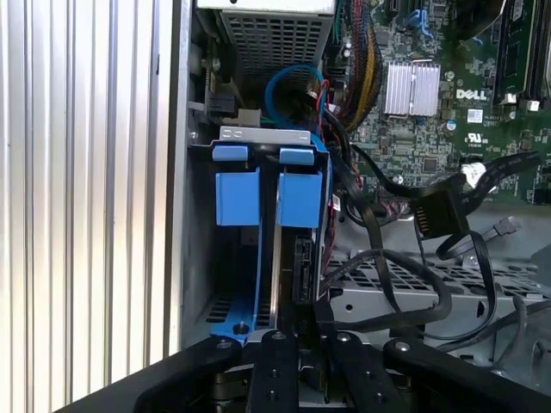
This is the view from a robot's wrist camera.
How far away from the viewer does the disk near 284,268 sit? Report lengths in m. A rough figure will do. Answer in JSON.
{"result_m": 0.18}
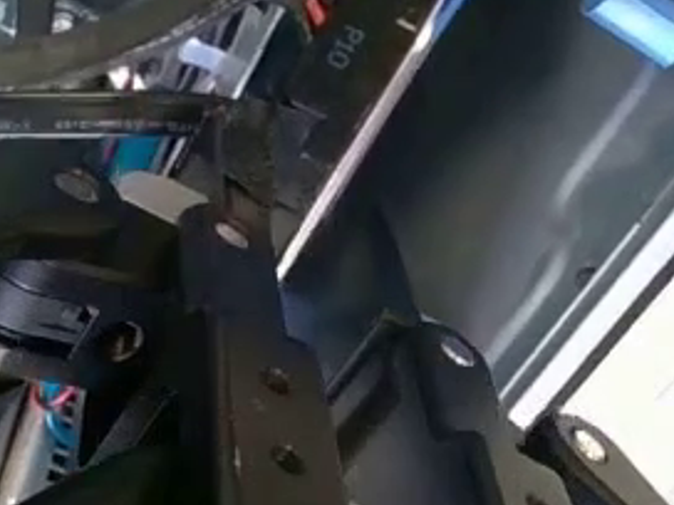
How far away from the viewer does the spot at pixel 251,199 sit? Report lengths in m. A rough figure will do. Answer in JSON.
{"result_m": 0.13}
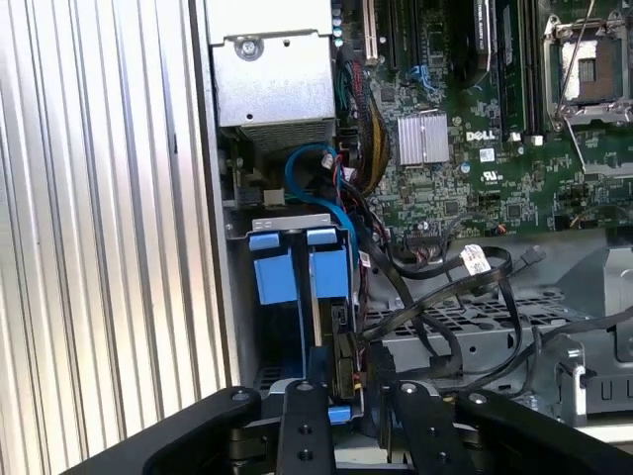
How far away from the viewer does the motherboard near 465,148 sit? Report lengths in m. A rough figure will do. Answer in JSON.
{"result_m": 0.35}
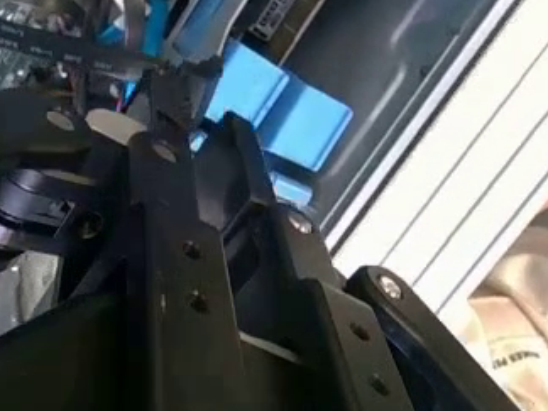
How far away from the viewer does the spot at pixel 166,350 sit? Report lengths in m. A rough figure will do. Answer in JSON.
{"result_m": 0.07}
